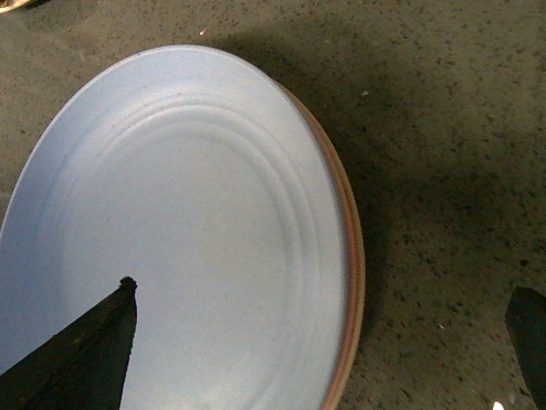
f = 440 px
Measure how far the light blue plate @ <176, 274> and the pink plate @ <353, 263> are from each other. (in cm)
10.0
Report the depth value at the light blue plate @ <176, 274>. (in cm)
22.4
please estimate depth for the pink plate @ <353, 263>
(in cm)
16.4
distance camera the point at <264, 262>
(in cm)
20.1
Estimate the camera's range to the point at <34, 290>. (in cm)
25.9
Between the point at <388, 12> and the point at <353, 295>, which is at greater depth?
point at <388, 12>
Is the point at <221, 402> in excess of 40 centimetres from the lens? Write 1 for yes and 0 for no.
0
